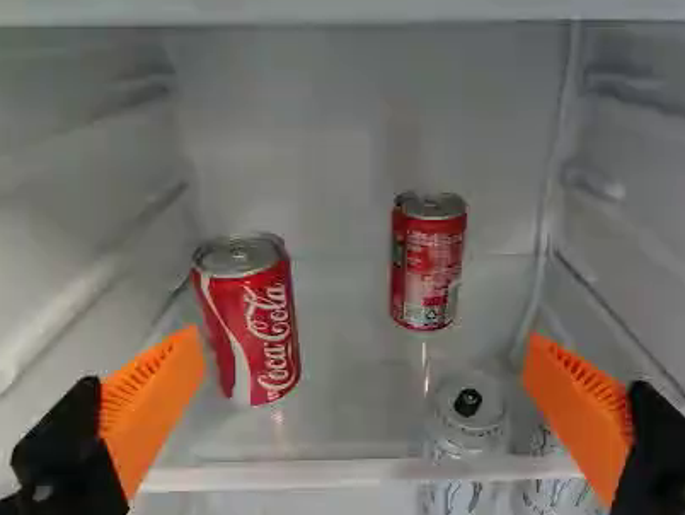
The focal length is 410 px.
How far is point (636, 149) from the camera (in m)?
0.314
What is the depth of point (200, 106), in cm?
38.0
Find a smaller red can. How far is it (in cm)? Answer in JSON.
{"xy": [430, 261], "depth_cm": 30.1}
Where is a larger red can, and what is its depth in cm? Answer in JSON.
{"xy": [247, 323], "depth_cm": 23.9}
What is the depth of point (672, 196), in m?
0.280
